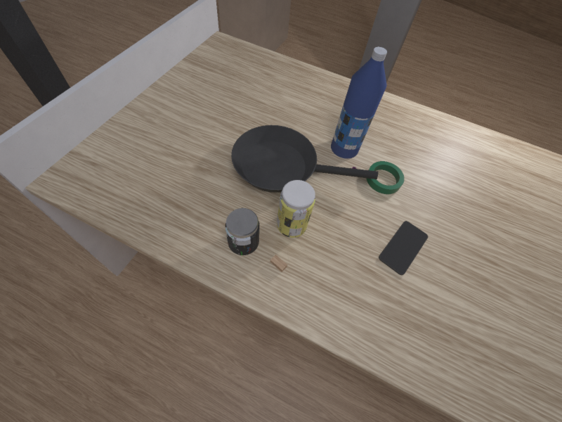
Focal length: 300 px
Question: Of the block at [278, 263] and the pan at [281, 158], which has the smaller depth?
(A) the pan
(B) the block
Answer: B

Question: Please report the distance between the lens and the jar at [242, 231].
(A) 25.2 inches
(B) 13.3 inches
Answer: A

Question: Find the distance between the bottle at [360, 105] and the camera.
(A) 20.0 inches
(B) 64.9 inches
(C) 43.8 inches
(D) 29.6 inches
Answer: D

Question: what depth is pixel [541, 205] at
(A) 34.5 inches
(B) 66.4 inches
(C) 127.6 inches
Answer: A

